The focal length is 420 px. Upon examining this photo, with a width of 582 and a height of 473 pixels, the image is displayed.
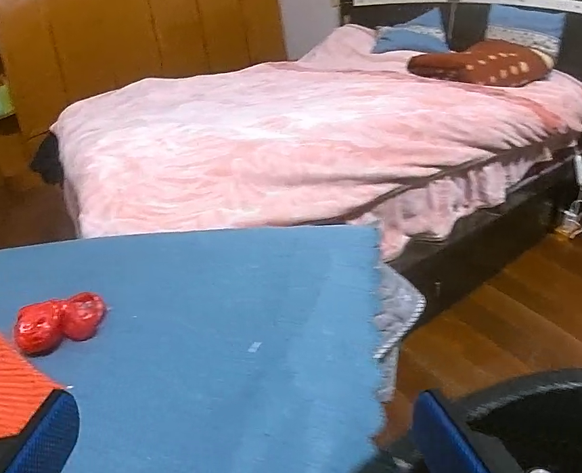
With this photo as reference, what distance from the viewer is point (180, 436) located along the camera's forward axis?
0.240 metres

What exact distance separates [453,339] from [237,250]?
74.6 centimetres

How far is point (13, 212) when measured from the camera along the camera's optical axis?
2317 mm

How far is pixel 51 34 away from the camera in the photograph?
2.376 m

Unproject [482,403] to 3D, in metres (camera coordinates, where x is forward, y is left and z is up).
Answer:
(0.218, -0.119, -0.097)

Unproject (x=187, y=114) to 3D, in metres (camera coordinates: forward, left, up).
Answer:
(1.006, 0.258, 0.315)

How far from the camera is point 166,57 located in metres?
2.947

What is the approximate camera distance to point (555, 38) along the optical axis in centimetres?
142.4

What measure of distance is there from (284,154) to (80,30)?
268.5cm

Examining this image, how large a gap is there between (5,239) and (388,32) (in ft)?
7.960

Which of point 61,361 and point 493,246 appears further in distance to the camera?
point 493,246

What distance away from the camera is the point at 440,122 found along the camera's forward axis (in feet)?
2.928

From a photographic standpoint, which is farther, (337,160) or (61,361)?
(337,160)

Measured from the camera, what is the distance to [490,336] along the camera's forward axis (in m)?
0.961

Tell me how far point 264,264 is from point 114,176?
0.384m

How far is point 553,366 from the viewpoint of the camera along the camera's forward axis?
83.5 cm

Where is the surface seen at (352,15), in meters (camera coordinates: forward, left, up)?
(2.597, -0.463, 1.554)

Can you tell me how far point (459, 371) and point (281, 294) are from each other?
2.303 ft

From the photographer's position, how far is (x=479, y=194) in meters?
0.992

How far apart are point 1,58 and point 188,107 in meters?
2.249

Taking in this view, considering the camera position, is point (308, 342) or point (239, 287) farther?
point (239, 287)

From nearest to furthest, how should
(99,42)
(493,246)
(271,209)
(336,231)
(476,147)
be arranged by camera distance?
(336,231) < (271,209) < (476,147) < (493,246) < (99,42)

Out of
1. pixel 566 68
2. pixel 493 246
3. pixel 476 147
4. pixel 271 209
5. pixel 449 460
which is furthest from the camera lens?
pixel 566 68
